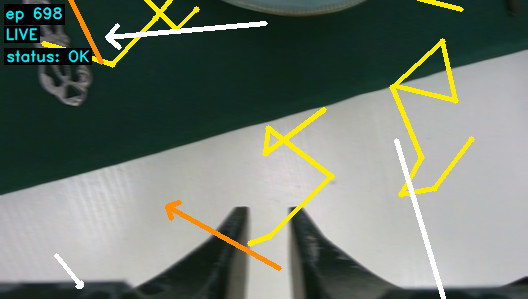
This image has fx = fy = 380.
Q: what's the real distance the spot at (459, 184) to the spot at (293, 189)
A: about 14.4 centimetres
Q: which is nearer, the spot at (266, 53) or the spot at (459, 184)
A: the spot at (266, 53)
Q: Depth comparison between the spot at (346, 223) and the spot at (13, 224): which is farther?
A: the spot at (346, 223)
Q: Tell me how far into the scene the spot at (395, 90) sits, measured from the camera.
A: about 27.0 centimetres
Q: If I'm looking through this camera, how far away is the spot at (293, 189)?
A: about 26.5 centimetres
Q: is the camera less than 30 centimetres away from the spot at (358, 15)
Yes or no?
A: yes
